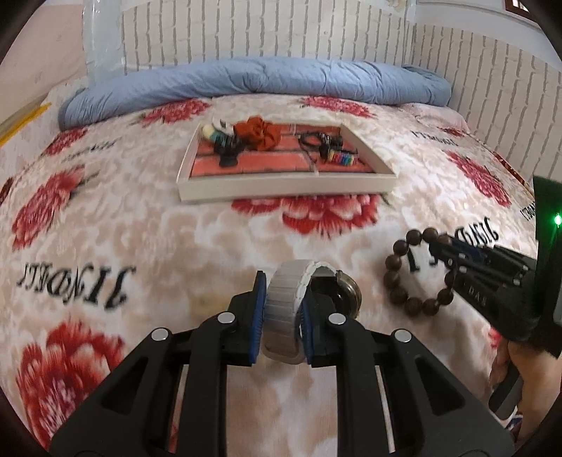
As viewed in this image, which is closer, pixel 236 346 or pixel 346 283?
pixel 236 346

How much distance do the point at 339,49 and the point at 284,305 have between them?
1438mm

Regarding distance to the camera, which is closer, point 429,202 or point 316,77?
point 429,202

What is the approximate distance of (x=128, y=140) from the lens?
1.439ft

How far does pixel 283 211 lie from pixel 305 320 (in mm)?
209

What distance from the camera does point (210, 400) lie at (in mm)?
39

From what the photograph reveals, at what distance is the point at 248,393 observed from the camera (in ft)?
0.41

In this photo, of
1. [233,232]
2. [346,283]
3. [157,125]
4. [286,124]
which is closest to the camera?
[346,283]

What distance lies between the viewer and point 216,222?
0.26 meters

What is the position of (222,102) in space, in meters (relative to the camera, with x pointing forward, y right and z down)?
(0.653, -0.204, -0.422)

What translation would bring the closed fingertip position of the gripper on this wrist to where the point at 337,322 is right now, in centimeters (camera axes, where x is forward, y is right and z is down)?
(-5.9, 2.1, 0.1)

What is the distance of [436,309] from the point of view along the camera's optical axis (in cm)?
16.4

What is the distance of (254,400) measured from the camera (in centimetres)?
12.2

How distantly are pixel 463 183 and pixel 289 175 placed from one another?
0.45 metres

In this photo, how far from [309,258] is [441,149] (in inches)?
25.05

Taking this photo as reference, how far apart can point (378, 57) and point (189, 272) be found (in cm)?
156.6

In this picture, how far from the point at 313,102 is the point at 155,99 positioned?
61.3 centimetres

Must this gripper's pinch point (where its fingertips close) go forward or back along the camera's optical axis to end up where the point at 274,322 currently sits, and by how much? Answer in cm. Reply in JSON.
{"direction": "back", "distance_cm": 3.8}

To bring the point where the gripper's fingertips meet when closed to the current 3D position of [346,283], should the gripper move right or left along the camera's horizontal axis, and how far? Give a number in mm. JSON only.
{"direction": "right", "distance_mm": 42}

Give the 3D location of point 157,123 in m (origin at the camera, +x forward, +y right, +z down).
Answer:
(0.513, -0.362, -0.294)

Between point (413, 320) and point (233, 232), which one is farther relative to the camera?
point (233, 232)

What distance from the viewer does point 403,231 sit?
0.27 m

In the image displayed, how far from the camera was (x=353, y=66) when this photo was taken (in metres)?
0.79

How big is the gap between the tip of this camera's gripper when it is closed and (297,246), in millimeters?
112

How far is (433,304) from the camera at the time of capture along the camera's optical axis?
166 mm

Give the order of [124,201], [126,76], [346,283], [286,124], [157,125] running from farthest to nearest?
[126,76] > [157,125] > [286,124] > [124,201] > [346,283]

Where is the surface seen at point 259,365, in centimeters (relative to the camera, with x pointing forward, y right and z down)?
(14.6, -1.7, 11.2)
